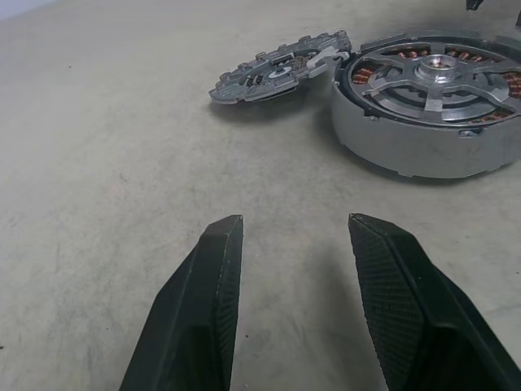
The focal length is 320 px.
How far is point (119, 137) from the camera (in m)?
0.17
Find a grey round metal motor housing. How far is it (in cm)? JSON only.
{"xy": [426, 103], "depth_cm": 12.0}
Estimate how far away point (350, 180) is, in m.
0.13
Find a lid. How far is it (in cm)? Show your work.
Position in the image: (275, 72)
Endpoints: (211, 96), (350, 43)
Apparent size = sqrt((350 - 211)**2 + (96 - 43)**2) = 149 px
Actual size ~ 7.4 cm
Distance = focal length * actual size / apparent size = 320 * 7.4 / 149 = 15.9 cm
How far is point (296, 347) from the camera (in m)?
0.08
